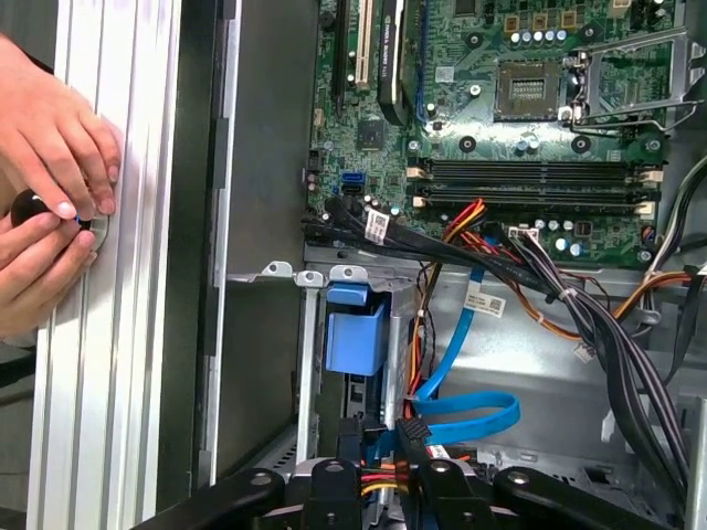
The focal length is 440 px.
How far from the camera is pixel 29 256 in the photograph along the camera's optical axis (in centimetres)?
36.5

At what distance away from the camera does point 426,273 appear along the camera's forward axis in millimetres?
276

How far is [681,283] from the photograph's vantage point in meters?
0.251

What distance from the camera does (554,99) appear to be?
0.298 metres

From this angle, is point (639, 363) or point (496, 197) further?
point (496, 197)

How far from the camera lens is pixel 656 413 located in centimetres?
20.4

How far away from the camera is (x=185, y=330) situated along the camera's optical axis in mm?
196

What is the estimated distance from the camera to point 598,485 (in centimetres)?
29.4

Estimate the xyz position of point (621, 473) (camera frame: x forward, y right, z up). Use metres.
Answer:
(0.302, 0.189, -0.142)

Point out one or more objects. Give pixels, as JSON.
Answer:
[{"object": "light-blue cable", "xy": [464, 405]}, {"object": "black connector", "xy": [373, 432]}]

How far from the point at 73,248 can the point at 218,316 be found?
0.268 metres

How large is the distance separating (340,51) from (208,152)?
18.8 centimetres

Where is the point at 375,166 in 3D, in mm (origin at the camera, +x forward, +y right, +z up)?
(332, 18, 78)

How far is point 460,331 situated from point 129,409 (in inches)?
12.82

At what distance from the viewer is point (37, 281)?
14.84 inches

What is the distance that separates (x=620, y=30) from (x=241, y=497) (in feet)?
1.139

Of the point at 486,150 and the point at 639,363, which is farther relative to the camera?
the point at 486,150

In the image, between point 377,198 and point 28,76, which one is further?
point 28,76
